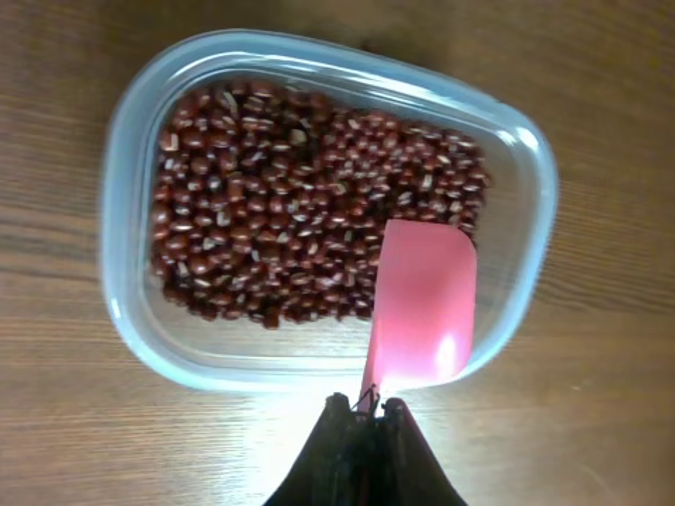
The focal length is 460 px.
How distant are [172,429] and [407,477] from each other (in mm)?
212

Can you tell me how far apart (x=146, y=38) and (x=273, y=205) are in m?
0.09

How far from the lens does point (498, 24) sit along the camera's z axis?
0.752ft

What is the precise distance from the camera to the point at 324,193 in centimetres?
18.2

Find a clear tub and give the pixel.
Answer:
(125, 167)

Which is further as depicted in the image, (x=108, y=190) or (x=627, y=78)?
(x=627, y=78)

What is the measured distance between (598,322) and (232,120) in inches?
11.59

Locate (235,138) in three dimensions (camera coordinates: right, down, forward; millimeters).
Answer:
(-34, -39, 159)

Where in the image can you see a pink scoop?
(423,304)

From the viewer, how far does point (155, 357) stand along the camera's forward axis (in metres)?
0.15

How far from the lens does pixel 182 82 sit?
13.0cm

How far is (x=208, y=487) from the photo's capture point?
0.847 ft

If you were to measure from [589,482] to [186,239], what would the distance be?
39.9 centimetres

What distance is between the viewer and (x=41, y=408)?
8.61 inches

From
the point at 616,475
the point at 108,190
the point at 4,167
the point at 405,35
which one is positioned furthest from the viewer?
the point at 616,475

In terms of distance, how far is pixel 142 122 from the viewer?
0.13 metres

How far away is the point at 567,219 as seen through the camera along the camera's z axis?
0.28 meters

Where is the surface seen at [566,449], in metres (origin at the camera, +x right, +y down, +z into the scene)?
(0.183, 0.157, 0.350)

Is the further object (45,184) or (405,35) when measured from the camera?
(405,35)
